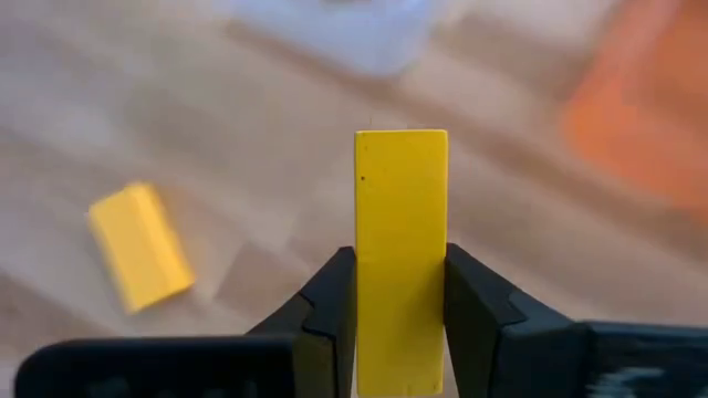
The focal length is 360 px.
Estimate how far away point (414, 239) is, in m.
0.09
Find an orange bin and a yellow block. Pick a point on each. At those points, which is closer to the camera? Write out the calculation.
Orange bin: at (635, 121), depth ≈ 19.1 cm
Yellow block: at (402, 156), depth ≈ 9.2 cm
Depths: 9.2 < 19.1
Answer: yellow block
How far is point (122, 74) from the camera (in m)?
0.21
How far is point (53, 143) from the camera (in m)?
0.21
